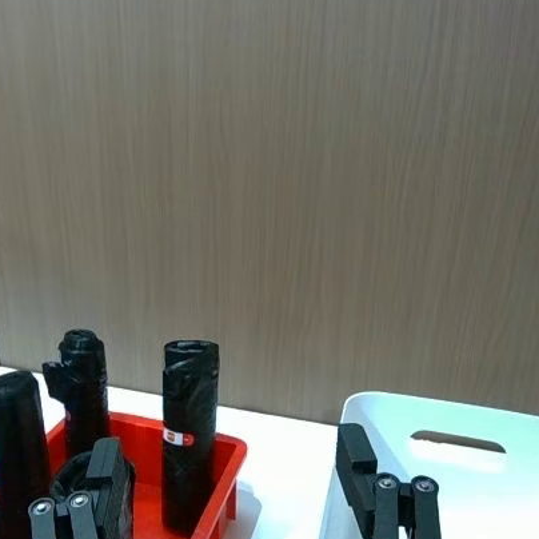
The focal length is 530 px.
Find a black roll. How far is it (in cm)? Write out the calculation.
Pixel: (191, 362)
Edges: (189, 533), (191, 340)
Size in the image = sqrt((191 - 189)^2 + (533 - 340)^2) = 193 px
Real size ≈ 16.5 cm
Depth = focal length * real size / size in the image = 530 * 16.5 / 193 = 45.3 cm
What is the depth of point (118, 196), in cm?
61.9
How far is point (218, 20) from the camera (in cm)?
52.5
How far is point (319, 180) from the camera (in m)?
0.544
